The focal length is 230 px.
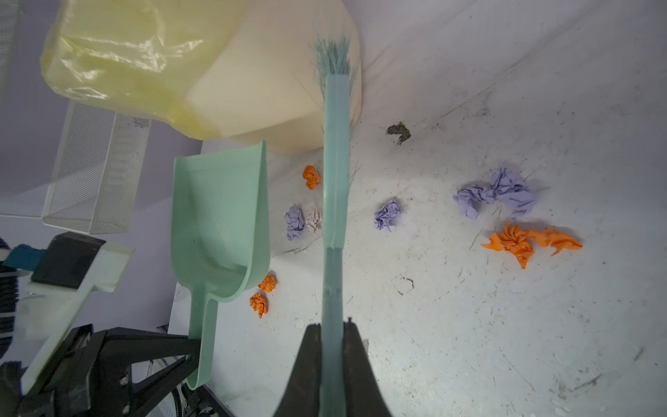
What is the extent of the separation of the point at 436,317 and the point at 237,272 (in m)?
0.206

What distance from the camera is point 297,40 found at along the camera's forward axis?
0.691 feet

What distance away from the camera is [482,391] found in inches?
8.14

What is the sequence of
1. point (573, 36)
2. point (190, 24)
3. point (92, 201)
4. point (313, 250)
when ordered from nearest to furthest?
point (190, 24) → point (573, 36) → point (313, 250) → point (92, 201)

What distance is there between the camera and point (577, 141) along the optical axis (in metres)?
0.196

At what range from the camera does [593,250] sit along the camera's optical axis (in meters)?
0.181

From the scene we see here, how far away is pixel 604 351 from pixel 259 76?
1.095ft

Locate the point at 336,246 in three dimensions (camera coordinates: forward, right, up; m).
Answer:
(0.092, 0.003, -0.016)

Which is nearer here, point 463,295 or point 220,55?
point 220,55

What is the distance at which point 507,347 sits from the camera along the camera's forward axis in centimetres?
20.2

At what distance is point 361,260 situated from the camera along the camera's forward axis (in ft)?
0.964

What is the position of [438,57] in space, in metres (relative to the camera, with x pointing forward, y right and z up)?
(0.274, 0.129, 0.158)

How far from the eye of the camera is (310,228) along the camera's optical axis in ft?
1.150

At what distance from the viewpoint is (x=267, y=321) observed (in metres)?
0.374

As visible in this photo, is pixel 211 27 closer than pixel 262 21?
Yes

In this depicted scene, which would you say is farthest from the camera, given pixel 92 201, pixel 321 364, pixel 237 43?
pixel 92 201

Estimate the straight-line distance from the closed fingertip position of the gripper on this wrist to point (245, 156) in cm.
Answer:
16.5

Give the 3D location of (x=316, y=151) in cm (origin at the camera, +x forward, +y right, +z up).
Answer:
(36.5, -2.0, 7.3)

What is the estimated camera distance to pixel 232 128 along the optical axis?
27.0 cm

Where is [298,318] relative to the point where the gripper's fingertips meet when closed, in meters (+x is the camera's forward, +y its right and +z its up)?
(0.244, -0.044, -0.107)

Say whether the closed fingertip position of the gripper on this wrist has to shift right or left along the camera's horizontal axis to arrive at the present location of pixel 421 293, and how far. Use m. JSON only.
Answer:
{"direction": "right", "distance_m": 0.099}

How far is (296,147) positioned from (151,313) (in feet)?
1.883

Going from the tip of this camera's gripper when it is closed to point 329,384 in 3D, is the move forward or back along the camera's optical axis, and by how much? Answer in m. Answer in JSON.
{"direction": "back", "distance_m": 0.021}

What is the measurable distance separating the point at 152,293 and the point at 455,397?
2.179 feet

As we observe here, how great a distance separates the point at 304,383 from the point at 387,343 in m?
0.231

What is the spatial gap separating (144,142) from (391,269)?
48.7cm

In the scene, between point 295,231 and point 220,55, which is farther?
point 295,231
